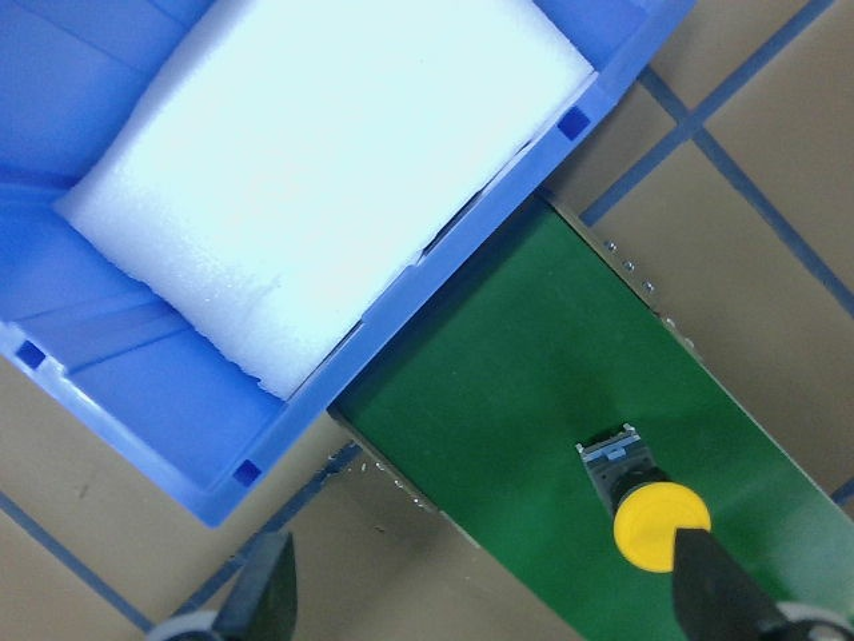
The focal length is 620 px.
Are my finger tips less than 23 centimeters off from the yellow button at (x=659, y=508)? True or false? true
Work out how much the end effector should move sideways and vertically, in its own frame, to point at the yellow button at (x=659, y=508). right 7.4 centimeters, down 2.0 centimeters
